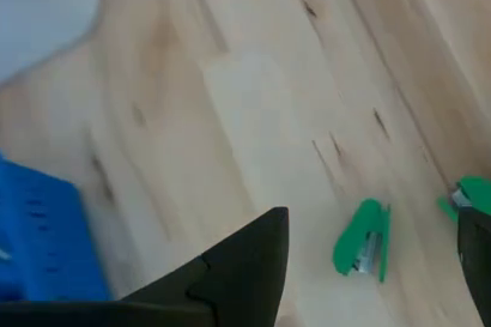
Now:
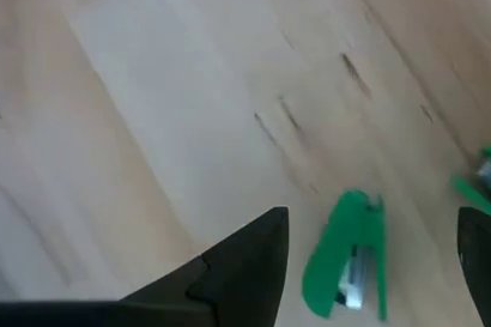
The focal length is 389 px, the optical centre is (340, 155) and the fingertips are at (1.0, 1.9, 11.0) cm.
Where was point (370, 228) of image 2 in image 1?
[380, 222]
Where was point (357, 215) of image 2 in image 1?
[372, 213]
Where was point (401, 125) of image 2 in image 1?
[407, 160]
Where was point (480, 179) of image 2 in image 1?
[453, 200]
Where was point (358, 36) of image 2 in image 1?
[385, 100]
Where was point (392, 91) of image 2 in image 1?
[403, 138]
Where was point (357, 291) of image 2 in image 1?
[366, 262]
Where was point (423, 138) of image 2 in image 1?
[420, 170]
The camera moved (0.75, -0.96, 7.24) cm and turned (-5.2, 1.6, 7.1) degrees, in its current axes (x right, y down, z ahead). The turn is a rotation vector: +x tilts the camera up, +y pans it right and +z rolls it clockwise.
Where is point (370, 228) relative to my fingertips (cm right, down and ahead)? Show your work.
Match in image 1: (380, 222)
Lens distortion: small
Corrected for the turn = (380, 222) rotated by (5.2, -1.6, -7.1) degrees = (374, 181)
Parallax in y = 181 - 228 = -47 px
Pixels from centre = 181 - 155 = 26 px
Depth = (focal length * move down - pixels from centre * move ahead) / parallax = (389 * (-0.96) - 26 * 7.24) / (-47) = (-373.44 - 188.24) / (-47) = -561.68 / (-47) = 12.0 cm
Right of the camera = (x - centre x) * depth / focal length = (370 - 340) * 12.0 / 389 = 0.9 cm
Down from the camera = (y - centre y) * depth / focal length = (228 - 155) * 12.0 / 389 = 2.3 cm
Offset = (right, down, depth) - fingertips = (0.9, 2.3, 12.0) - (1.0, 1.9, 11.0) = (-0.1, 0.4, 1.0) cm
Between the fingers? maybe
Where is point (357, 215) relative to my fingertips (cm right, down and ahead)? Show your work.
Match in image 1: (372, 213)
Lens distortion: small
Corrected for the turn = (372, 213) rotated by (5.2, -1.6, -7.1) degrees = (366, 174)
Parallax in y = 174 - 215 = -41 px
Pixels from centre = 174 - 155 = 19 px
Depth = (focal length * move down - pixels from centre * move ahead) / parallax = (389 * (-0.96) - 19 * 7.24) / (-41) = (-373.44 - 137.56) / (-41) = -511 / (-41) = 12.5 cm
Right of the camera = (x - centre x) * depth / focal length = (357 - 340) * 12.5 / 389 = 0.5 cm
Down from the camera = (y - centre y) * depth / focal length = (215 - 155) * 12.5 / 389 = 1.9 cm
Offset = (right, down, depth) - fingertips = (0.5, 1.9, 12.5) - (1.0, 1.9, 11.0) = (-0.5, 0.0, 1.5) cm
Between the fingers? maybe
